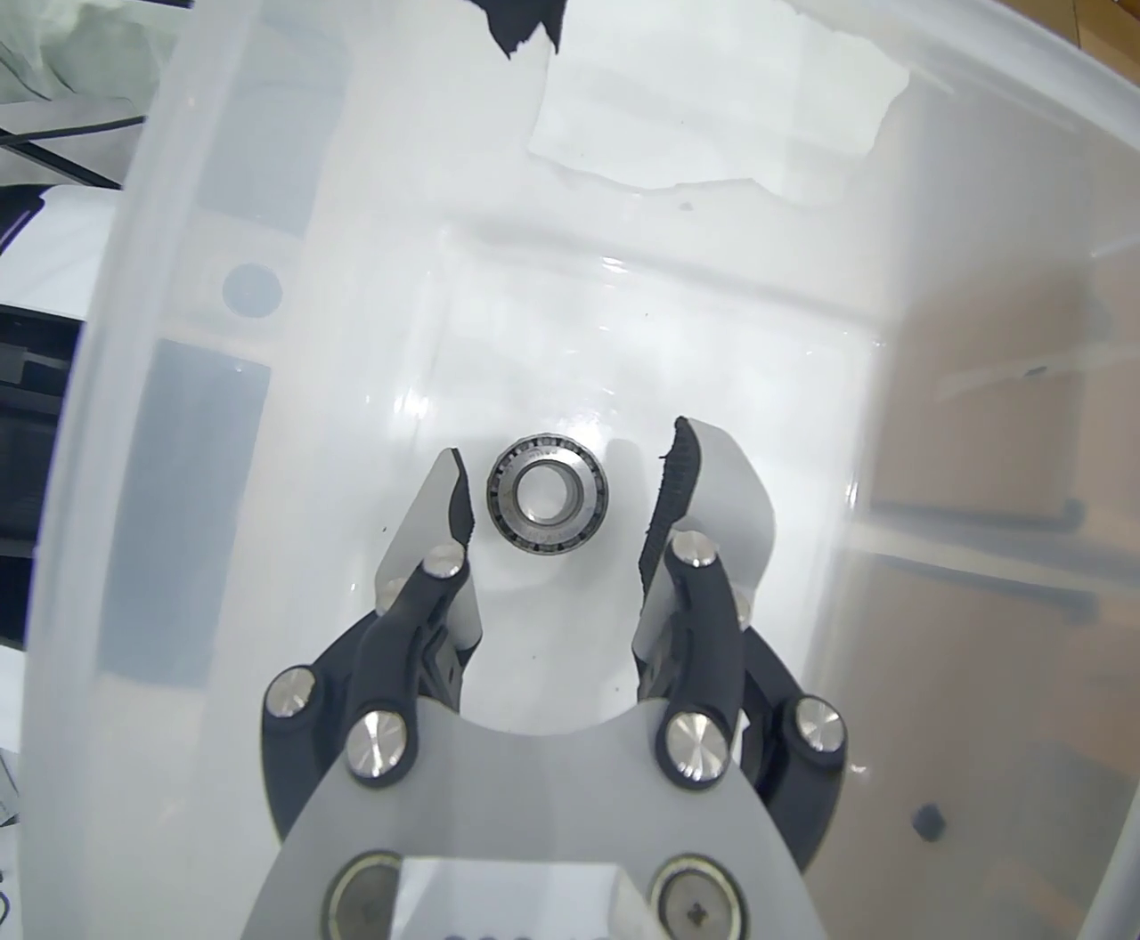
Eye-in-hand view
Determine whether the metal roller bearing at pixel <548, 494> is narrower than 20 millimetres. No.
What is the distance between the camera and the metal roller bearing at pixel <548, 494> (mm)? 139
